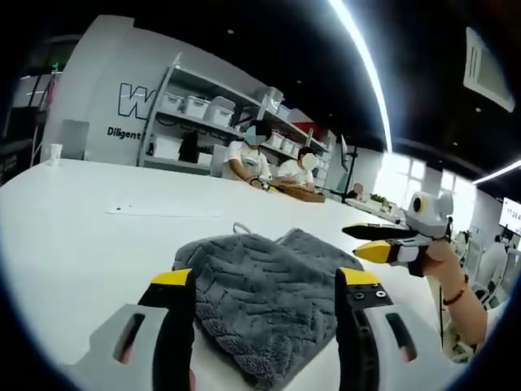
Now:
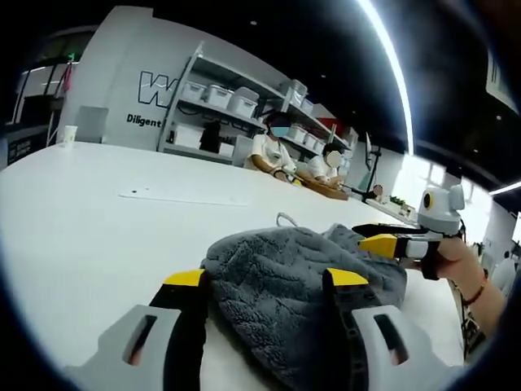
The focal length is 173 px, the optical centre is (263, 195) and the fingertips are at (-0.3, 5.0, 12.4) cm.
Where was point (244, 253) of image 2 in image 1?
[199, 255]
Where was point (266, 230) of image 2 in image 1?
[220, 237]
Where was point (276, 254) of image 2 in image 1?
[226, 255]
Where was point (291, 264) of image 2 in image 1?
[238, 263]
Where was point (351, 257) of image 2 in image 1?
[295, 257]
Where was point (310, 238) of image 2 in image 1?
[258, 242]
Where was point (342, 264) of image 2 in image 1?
[286, 263]
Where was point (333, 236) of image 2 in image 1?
[290, 239]
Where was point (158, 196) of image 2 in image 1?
[140, 212]
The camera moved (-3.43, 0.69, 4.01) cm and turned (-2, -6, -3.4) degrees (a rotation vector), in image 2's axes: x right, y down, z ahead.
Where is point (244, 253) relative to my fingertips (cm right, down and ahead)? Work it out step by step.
Same point in image 1: (199, 255)
Lens distortion: too large to triangulate
Depth by eye ≈ 11.9 cm
Right of the camera ≈ -1.4 cm
Down from the camera ≈ 4.2 cm
Offset = (right, down, depth) - fingertips = (-1.4, 4.2, 11.9) - (-0.3, 5.0, 12.4) = (-1.1, -0.8, -0.5) cm
Between the fingers? yes
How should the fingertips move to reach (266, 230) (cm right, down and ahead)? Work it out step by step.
Same point in image 1: (220, 237)
Lens distortion: too large to triangulate
Depth by eye ≈ 14.6 cm
Right of the camera ≈ 0.3 cm
Down from the camera ≈ 3.1 cm
Offset = (right, down, depth) - fingertips = (0.3, 3.1, 14.6) - (-0.3, 5.0, 12.4) = (0.6, -1.9, 2.2) cm
Between the fingers? no
